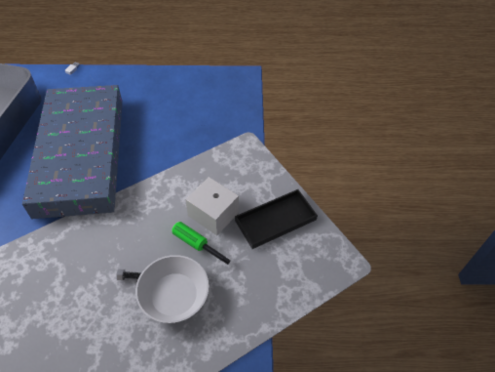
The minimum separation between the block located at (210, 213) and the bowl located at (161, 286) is 65 millimetres.
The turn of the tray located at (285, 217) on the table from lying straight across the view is 28°.
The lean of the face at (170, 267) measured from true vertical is 37°.
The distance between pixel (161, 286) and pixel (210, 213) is 127 millimetres.
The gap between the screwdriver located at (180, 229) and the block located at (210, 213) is 19 millimetres.
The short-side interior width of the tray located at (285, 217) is 54 millimetres.
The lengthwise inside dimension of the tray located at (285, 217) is 112 millimetres.
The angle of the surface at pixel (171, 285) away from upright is 90°.
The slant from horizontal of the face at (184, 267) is 53°.
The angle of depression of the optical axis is 53°.
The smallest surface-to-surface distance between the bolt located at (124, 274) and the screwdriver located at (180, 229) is 74 millimetres.
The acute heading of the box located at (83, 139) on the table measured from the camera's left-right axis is 84°.
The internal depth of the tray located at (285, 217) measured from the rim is 10 millimetres.
